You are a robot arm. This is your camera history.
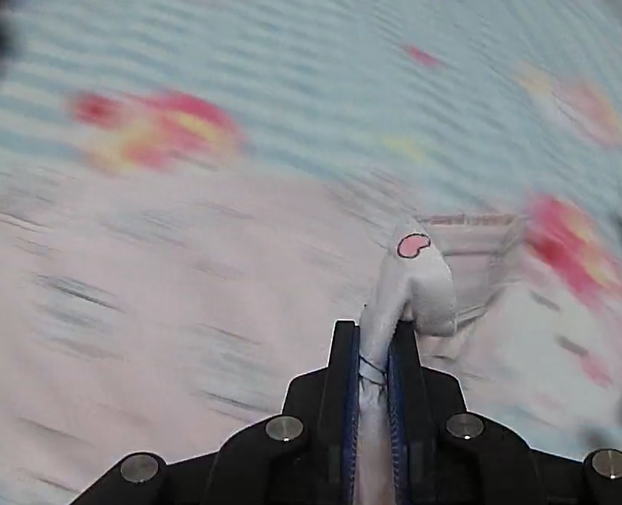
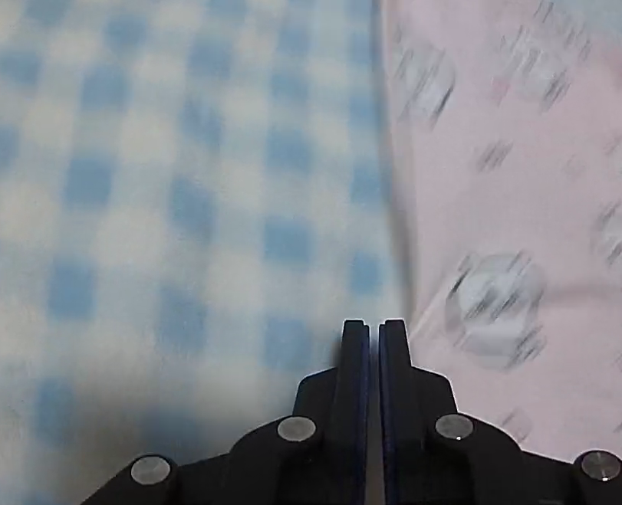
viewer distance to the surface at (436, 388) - 90 mm
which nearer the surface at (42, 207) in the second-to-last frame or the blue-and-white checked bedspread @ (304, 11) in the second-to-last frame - The surface at (42, 207) in the second-to-last frame
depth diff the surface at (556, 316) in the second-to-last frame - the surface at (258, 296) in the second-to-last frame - 57 mm
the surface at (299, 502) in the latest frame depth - 68 mm
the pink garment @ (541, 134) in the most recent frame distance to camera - 160 mm
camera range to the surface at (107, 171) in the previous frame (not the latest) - 261 mm
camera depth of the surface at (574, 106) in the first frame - 518 mm
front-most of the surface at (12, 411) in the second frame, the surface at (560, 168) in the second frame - The surface at (12, 411) in the second frame
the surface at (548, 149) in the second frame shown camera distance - 158 mm
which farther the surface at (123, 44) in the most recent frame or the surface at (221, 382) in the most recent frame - The surface at (123, 44) in the most recent frame
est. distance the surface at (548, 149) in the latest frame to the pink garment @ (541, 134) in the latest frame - 7 mm
